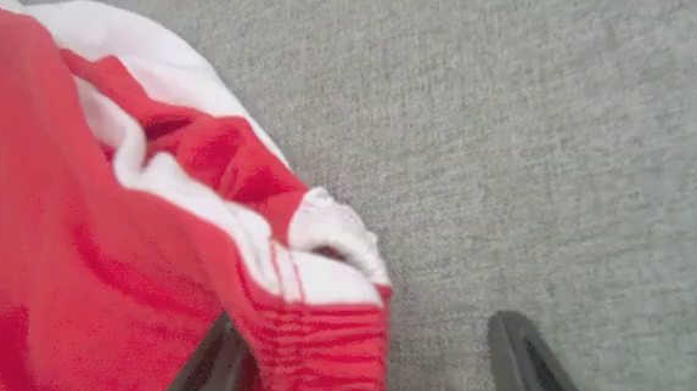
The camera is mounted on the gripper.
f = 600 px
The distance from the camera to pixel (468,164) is 11.6 centimeters.
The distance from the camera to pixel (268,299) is 9.2 centimeters.
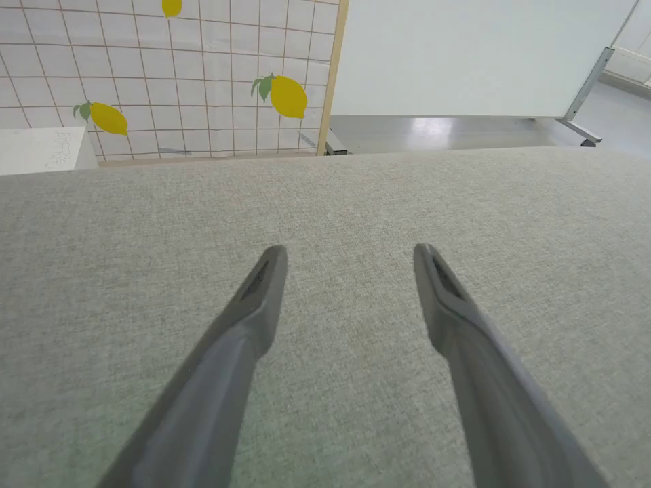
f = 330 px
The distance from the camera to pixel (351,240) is 17.6 centimeters.
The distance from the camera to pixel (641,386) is 13.7 centimeters.
